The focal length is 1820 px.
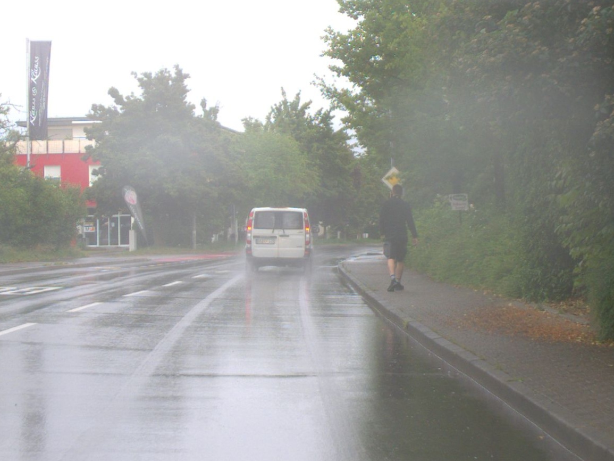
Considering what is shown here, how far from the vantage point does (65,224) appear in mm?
62663

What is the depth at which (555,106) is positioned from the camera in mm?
16976

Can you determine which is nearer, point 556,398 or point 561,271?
point 556,398

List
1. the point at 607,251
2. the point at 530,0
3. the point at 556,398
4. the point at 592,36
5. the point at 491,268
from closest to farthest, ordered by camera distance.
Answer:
the point at 556,398 → the point at 592,36 → the point at 530,0 → the point at 607,251 → the point at 491,268

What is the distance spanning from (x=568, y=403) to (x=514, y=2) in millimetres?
5722

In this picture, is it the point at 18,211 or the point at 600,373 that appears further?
the point at 18,211

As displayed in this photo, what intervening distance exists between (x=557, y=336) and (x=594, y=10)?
447 centimetres

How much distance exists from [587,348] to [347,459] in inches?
282

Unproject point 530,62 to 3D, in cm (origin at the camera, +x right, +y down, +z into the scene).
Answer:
(197, -148, 1616)

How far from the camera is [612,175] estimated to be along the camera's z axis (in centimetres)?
1768

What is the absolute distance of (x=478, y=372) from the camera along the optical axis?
662 inches

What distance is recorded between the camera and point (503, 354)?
56.0 ft

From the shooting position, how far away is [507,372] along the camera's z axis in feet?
50.0

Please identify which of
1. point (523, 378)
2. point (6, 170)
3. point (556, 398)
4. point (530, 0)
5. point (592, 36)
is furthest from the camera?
point (6, 170)

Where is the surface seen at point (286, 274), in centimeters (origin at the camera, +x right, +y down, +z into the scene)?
(-57, 121, 4994)

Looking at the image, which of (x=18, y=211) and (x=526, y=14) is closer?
(x=526, y=14)

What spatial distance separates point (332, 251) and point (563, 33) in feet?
108

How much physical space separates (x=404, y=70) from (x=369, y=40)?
1134mm

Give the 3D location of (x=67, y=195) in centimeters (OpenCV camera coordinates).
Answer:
(-822, -118, 6238)

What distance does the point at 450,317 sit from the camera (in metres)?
22.9

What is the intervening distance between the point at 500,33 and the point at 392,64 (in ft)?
84.2

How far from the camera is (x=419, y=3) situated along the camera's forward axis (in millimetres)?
41534

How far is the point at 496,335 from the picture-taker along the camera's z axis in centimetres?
1960
